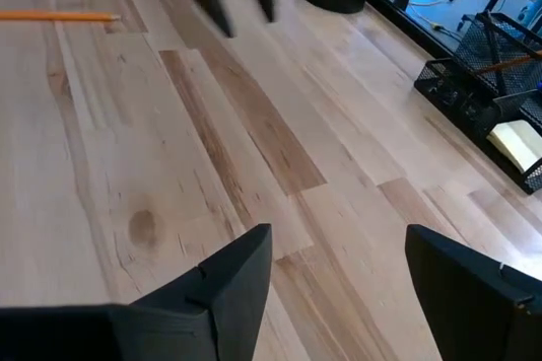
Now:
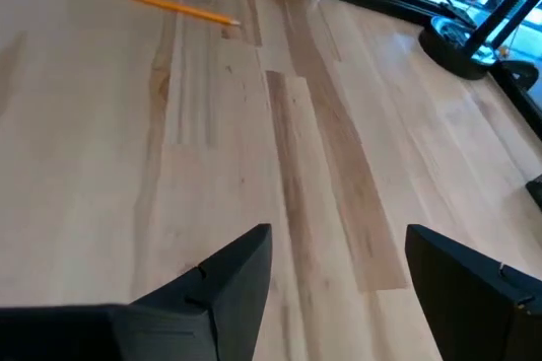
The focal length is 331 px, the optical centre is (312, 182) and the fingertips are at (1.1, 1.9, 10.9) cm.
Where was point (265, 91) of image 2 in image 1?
[162, 68]
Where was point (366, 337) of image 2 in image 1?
[300, 224]
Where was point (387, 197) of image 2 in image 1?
[293, 122]
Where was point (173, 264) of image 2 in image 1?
[124, 218]
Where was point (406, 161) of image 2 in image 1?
[304, 91]
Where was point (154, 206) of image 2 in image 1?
[91, 180]
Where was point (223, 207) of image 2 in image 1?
[153, 165]
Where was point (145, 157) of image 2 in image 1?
[68, 147]
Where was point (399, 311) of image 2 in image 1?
[323, 202]
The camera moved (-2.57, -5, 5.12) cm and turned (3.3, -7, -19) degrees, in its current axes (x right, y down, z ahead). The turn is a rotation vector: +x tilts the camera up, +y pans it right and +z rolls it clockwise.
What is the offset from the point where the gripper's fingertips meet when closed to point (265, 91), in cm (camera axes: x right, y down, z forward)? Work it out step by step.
Same point in image 1: (162, 68)
Lens distortion: small
Corrected for the turn = (162, 68) rotated by (-3.3, 7, 19) degrees = (249, 59)
Shift in y = 59 - 91 = -32 px
Pixels from centre = 59 - 182 = -123 px
Depth = (focal length * move down - pixels from centre * move ahead) / shift = (331 * (-5) - (-123) * 5.12) / (-32) = (-1655 - (-629.76)) / (-32) = -1025.24 / (-32) = 32.0 cm
Right of the camera = (x - centre x) * depth / focal length = (265 - 312) * 32.0 / 331 = -4.5 cm
Down from the camera = (y - centre y) * depth / focal length = (91 - 182) * 32.0 / 331 = -8.8 cm
From the fingertips = (right, down, depth) - fingertips = (-4.5, -8.8, 32.0) - (1.1, 1.9, 10.9) = (-5.6, -10.7, 21.1) cm
If I closed now, would that point be between the fingertips? no
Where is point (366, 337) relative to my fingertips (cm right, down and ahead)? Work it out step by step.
Same point in image 1: (300, 224)
Lens distortion: small
Corrected for the turn = (300, 224) rotated by (-3.3, 7, 19) degrees = (324, 244)
Shift in y = 244 - 337 = -93 px
Pixels from centre = 244 - 182 = 62 px
Depth = (focal length * move down - pixels from centre * move ahead) / shift = (331 * (-5) - 62 * 5.12) / (-93) = (-1655 - 317.44) / (-93) = -1972.44 / (-93) = 21.2 cm
Right of the camera = (x - centre x) * depth / focal length = (366 - 312) * 21.2 / 331 = 3.5 cm
Down from the camera = (y - centre y) * depth / focal length = (337 - 182) * 21.2 / 331 = 9.9 cm
From the fingertips = (right, down, depth) - fingertips = (3.5, 9.9, 21.2) - (1.1, 1.9, 10.9) = (2.4, 8.0, 10.3) cm
If I closed now, would that point be between the fingertips? no
